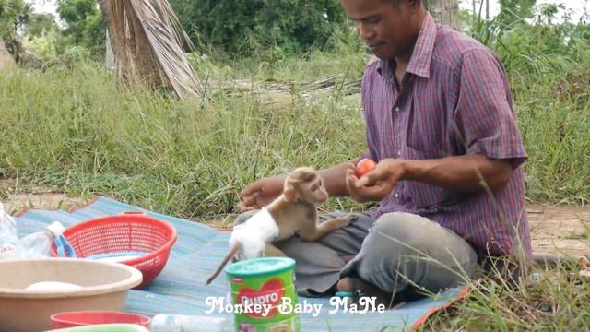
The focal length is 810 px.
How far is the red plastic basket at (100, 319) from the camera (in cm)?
249.8
